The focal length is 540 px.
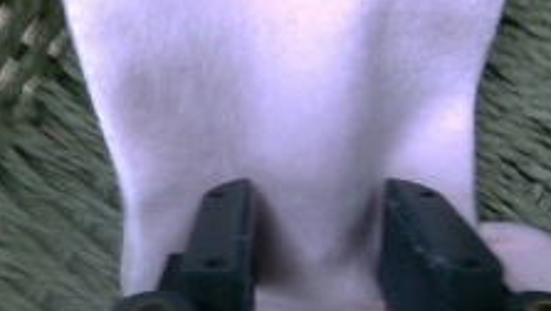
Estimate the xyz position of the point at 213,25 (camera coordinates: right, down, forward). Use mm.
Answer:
(-11, -22, 94)

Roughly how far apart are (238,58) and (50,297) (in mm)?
77

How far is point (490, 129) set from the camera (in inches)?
4.51

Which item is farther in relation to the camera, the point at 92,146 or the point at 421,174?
the point at 92,146

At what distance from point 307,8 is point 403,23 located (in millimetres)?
17

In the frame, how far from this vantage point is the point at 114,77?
3.51 inches

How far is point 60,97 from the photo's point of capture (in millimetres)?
131

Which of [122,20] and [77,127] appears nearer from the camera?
[122,20]

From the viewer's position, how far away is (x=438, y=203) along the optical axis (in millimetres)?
86

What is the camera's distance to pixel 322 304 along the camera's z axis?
9.4cm

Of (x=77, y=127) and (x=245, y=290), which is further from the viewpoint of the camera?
(x=77, y=127)

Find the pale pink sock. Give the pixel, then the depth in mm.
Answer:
(292, 82), 97 mm

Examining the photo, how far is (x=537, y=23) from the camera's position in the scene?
0.376 feet

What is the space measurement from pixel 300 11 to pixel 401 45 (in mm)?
19

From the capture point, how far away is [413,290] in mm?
77

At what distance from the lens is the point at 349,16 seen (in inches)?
3.70

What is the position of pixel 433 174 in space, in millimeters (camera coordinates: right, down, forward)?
(27, 3, 93)

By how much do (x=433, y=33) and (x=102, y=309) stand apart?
9.5 centimetres
